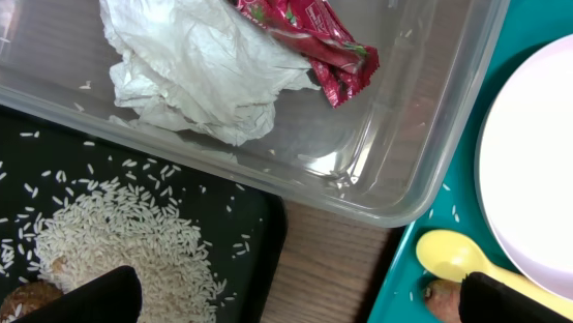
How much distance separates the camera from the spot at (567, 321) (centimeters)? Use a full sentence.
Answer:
The spot at (567, 321) sits 6.3 cm from the camera.
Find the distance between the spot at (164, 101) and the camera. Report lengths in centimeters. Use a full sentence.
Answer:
From the lens, the spot at (164, 101) is about 19.7 cm away.
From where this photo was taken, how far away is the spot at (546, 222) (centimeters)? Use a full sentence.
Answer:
In camera coordinates, the spot at (546, 222) has a depth of 22.7 cm.
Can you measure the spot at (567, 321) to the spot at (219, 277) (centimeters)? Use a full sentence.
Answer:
The real-world distance between the spot at (567, 321) and the spot at (219, 277) is approximately 19.4 cm.
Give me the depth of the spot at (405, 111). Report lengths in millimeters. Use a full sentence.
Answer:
Relative to the camera, the spot at (405, 111) sits at a depth of 227 mm.
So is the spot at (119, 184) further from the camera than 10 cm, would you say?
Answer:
yep
